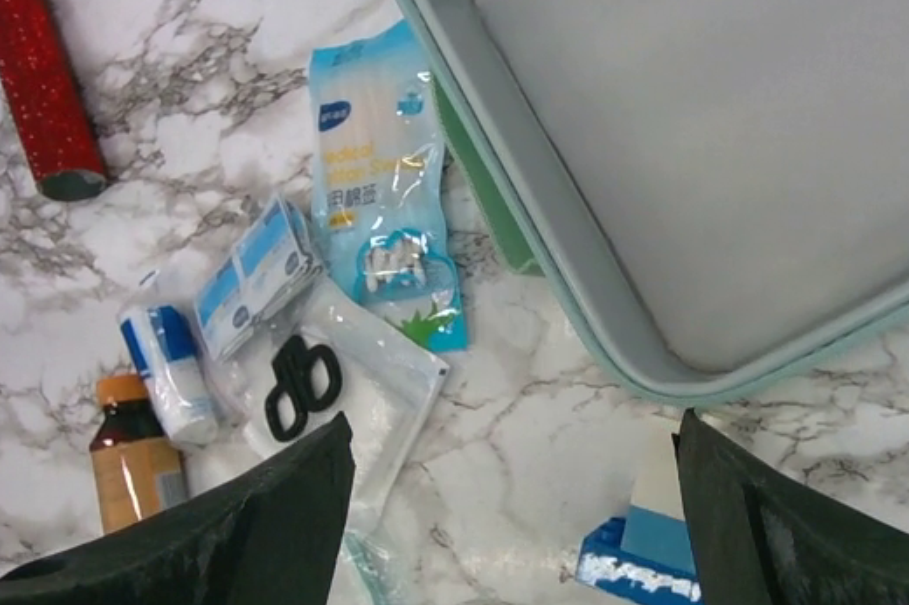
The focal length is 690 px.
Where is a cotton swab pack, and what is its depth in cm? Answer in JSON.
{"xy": [380, 140], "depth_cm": 34.7}
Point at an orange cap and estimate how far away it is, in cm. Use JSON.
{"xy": [119, 389], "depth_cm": 39.7}
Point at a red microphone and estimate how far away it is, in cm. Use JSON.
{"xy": [53, 126], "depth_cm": 42.9}
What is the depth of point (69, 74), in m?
0.455
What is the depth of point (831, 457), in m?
0.277
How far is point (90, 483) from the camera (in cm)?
45.5
